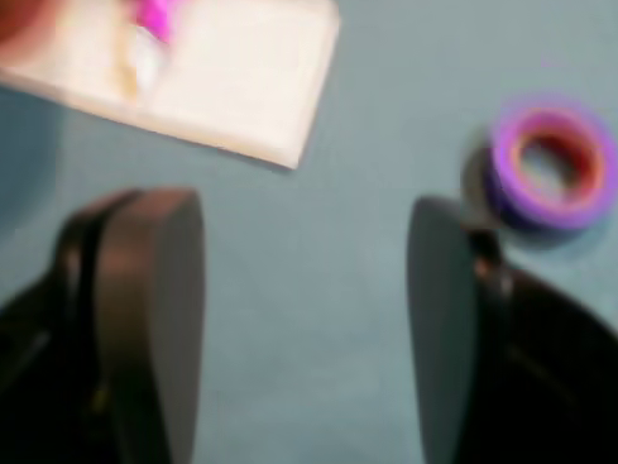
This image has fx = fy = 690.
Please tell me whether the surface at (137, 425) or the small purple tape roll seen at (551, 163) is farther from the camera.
small purple tape roll seen at (551, 163)
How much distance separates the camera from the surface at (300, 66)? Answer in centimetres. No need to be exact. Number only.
29
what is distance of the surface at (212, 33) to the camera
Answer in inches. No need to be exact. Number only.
12
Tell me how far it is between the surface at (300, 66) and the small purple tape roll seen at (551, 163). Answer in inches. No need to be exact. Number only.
4
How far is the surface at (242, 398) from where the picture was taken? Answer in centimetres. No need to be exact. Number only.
23
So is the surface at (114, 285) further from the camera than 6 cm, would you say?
Yes
